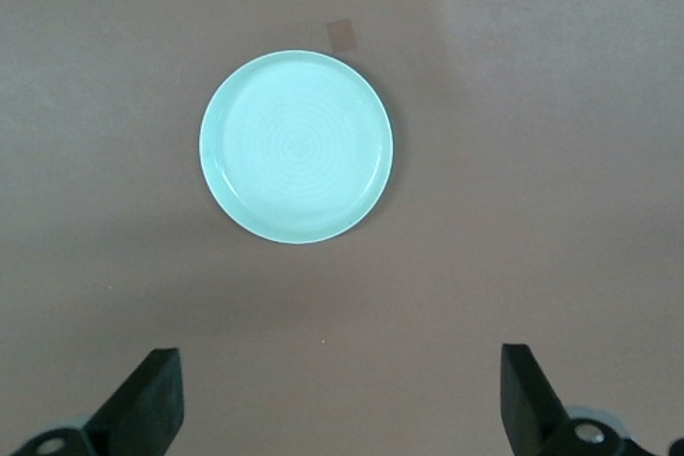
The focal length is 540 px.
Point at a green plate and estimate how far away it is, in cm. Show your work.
Pixel: (294, 131)
Edge pixels: (199, 147), (392, 147)
Span in pixels = 392 - 199 = 193 px
Real span ≈ 18.6 cm
Depth = focal length × real span / span in pixels = 540 × 18.6 / 193 = 52.0 cm
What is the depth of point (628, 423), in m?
0.549
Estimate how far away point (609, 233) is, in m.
0.534
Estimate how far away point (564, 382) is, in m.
0.547
